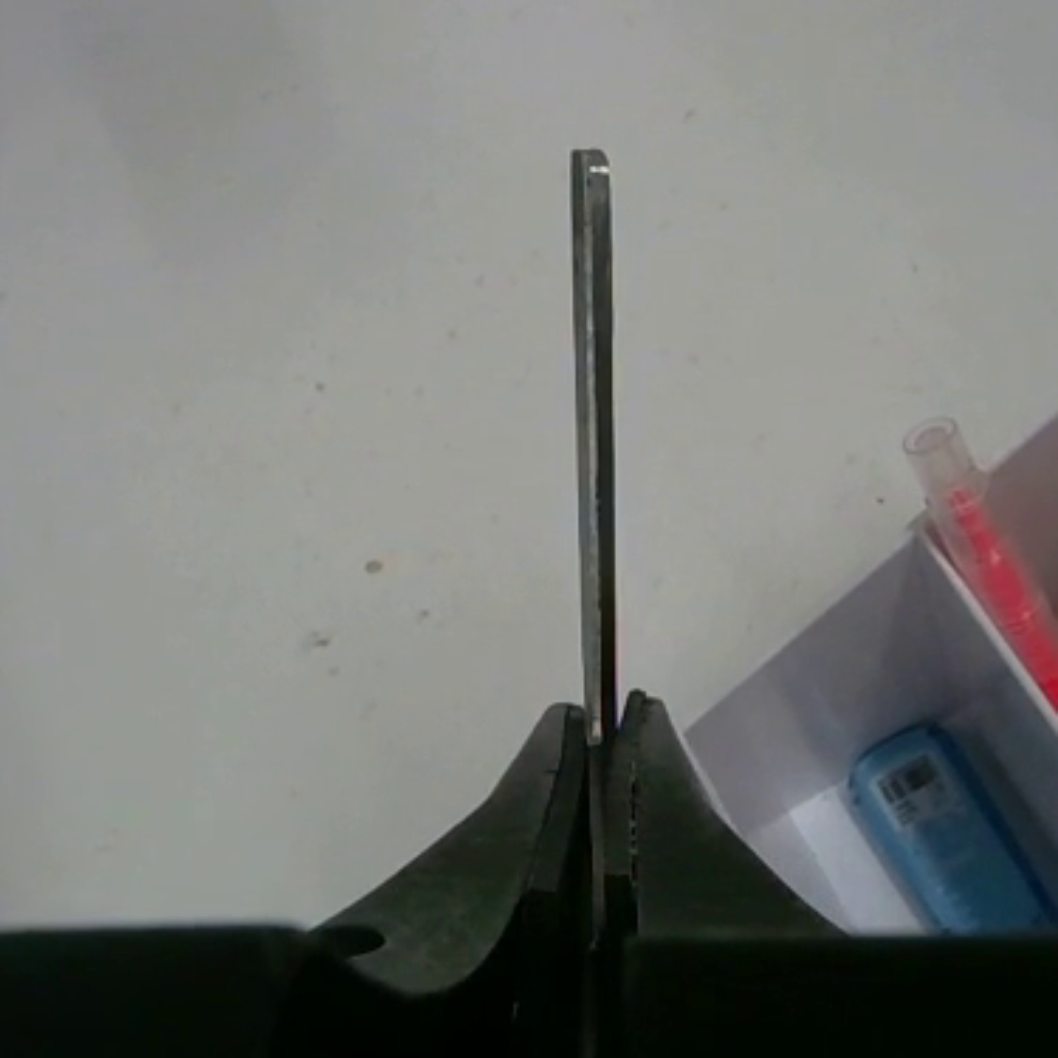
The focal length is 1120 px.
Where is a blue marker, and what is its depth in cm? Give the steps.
Position in the image: (923, 808)
Edge pixels: (898, 877), (1000, 817)
Span in pixels = √((1000 − 898)² + (877 − 817)²) = 118 px
True span ≈ 2.6 cm
Depth = focal length × true span ÷ span in pixels = 1120 × 2.6 ÷ 118 = 24.7 cm
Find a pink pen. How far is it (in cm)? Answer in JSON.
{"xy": [980, 554], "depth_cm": 16.0}
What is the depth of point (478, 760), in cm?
30.1
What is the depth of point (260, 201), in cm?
39.9
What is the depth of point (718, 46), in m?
0.358
